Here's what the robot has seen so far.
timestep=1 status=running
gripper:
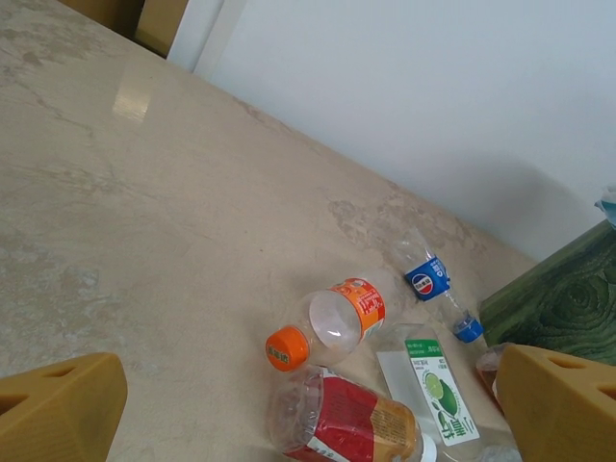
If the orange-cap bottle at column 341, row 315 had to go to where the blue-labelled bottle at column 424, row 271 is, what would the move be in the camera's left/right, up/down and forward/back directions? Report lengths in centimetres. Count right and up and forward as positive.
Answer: [11.9, 1.9, 15.0]
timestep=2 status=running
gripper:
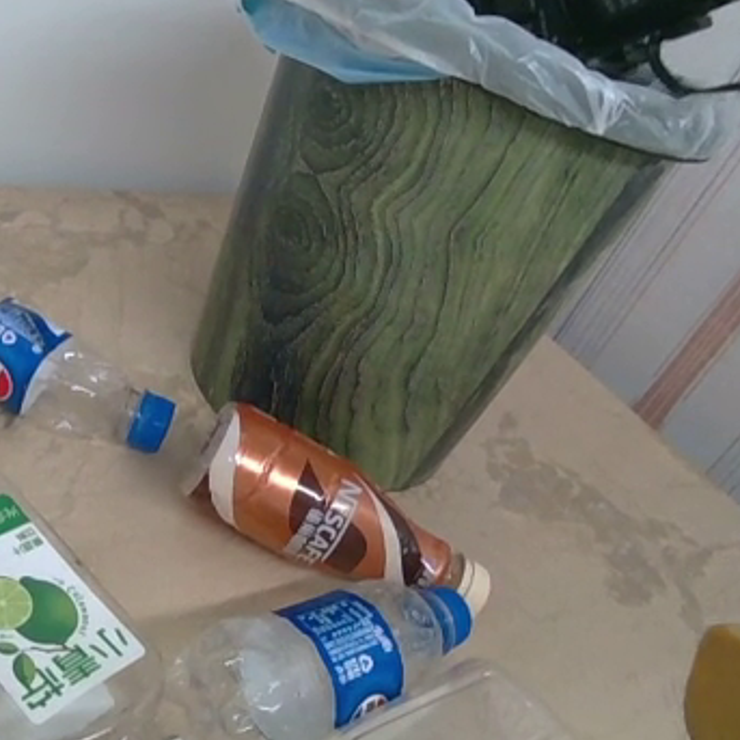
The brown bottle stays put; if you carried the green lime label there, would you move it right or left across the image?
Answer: right
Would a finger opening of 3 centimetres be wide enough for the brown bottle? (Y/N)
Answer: N
